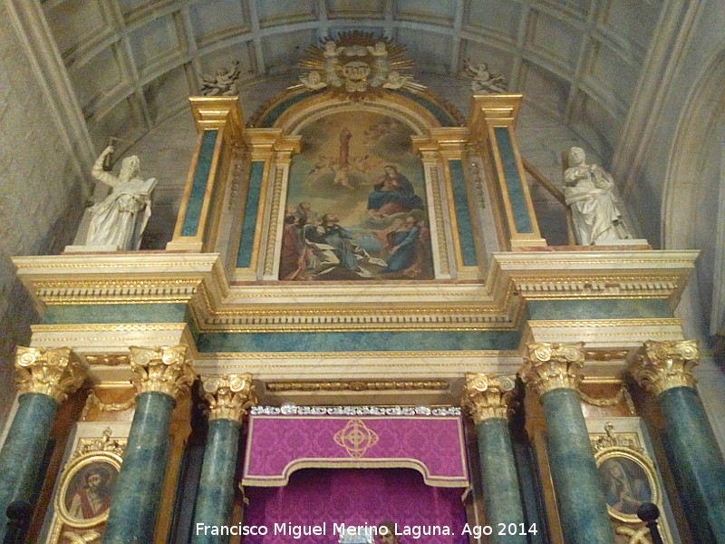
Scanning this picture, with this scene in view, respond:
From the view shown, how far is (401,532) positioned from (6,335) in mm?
5066

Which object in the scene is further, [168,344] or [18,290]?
[18,290]

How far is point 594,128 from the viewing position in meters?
11.0

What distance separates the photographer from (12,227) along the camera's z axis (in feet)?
27.3

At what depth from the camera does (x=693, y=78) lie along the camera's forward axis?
8.25 metres

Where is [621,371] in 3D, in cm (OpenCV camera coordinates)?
(272, 104, 745)

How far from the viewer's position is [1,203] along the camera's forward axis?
8.12 m

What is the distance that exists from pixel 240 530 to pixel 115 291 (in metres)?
2.78

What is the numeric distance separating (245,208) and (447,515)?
4678mm

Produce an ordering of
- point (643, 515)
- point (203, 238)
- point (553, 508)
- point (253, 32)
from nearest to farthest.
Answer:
1. point (643, 515)
2. point (553, 508)
3. point (203, 238)
4. point (253, 32)

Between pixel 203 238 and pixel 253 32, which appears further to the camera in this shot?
pixel 253 32

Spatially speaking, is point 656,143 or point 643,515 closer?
point 643,515

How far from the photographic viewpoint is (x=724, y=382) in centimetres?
809

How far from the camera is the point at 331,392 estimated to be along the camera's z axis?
7.62 metres

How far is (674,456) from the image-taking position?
6.50 m

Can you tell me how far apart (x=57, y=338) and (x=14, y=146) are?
2696 millimetres

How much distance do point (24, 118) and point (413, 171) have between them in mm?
5085

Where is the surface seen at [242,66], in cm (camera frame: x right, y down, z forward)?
(-205, -350, 1208)

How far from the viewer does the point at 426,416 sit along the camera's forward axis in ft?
23.5

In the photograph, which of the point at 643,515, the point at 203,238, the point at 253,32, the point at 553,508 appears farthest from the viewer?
the point at 253,32

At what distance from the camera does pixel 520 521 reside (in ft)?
21.2

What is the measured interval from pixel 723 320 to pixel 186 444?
20.2 feet

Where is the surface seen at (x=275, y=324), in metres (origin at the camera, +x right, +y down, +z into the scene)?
(-0.96, 0.58, 7.86)
